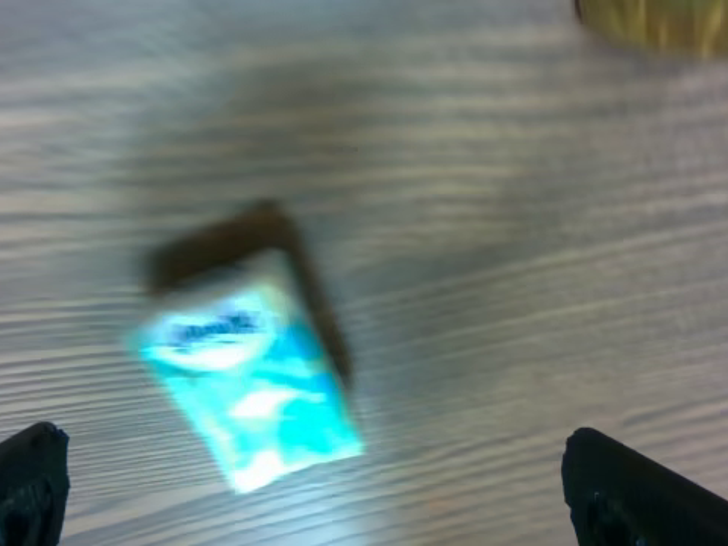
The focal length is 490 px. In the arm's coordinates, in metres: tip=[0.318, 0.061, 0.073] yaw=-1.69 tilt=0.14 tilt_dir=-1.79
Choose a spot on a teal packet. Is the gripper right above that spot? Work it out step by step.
Teal packet: at (229, 346)
Going straight down, the gripper lands at: (301, 299)
Gap right in the picture ~ -0.022 m
Gap up in the picture ~ -0.012 m
Picture right, in the arm's axes = (cos(yaw), sin(yaw)) = (cos(-1.69), sin(-1.69)) = (-0.119, -0.993)
Picture up, in the arm's axes = (-sin(yaw), cos(yaw)) = (0.993, -0.119)
Move = gap right * picture right + gap up * picture up = -0.022 * (-0.119, -0.993) + (-0.012) * (0.993, -0.119) = (-0.009, 0.023) m
Goal = tip + move = (0.318, 0.061) + (-0.009, 0.023) = (0.309, 0.084) m
Length of the move = sqrt((-0.009)**2 + 0.023**2) = 0.025 m
Lined up (within 0.02 m)? 0.025 >= 0.02, so no
